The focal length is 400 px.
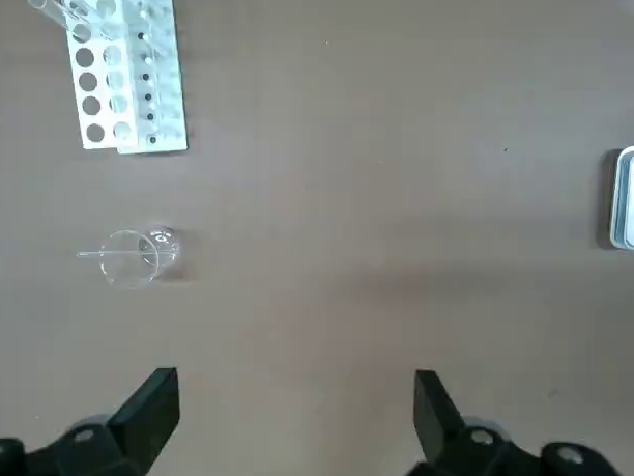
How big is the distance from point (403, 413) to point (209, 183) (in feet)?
1.557

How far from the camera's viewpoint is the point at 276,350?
632 millimetres

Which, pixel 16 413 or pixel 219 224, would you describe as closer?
pixel 219 224

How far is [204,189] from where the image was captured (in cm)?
60.3

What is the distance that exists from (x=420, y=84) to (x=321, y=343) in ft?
1.362

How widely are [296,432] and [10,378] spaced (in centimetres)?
47.1

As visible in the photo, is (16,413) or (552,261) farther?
(16,413)

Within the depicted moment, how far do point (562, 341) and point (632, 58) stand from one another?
0.428 metres

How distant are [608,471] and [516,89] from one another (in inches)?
23.83

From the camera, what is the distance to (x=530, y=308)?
61.8 cm

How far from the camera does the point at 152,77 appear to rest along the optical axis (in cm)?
57.6

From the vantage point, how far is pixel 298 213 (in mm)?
605

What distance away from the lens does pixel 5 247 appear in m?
0.619

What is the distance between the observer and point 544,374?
63.1 centimetres

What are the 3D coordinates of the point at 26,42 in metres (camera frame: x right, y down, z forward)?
(-0.416, -0.281, 0.581)

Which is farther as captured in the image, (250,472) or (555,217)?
(250,472)

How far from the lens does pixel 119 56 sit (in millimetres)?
490

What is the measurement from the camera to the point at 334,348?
2.069 feet

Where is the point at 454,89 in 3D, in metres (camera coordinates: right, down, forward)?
(0.198, -0.214, 0.579)

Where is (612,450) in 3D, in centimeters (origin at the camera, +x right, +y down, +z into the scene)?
(48.6, 34.9, 64.5)

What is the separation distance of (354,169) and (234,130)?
185 mm
